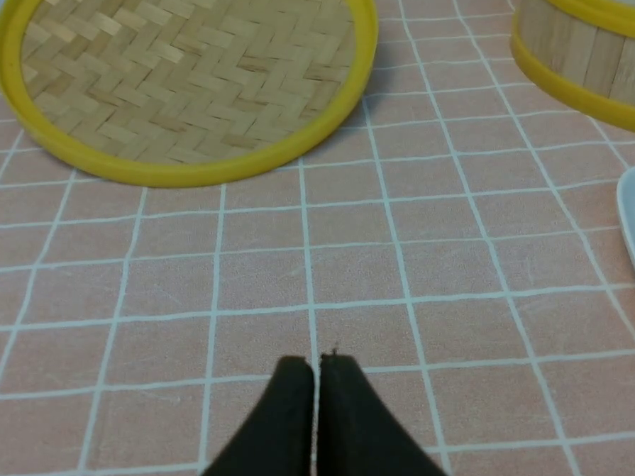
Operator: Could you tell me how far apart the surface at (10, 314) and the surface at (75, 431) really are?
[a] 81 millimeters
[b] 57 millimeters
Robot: a
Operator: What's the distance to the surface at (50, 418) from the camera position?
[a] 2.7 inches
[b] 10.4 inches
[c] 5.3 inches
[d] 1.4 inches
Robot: b
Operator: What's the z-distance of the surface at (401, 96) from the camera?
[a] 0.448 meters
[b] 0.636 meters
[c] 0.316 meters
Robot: a
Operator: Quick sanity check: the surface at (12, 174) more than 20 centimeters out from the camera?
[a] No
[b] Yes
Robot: b
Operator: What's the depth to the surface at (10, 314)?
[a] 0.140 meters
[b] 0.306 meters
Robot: b
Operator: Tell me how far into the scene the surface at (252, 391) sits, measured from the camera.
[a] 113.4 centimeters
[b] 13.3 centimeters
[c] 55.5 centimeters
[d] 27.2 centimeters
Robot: d
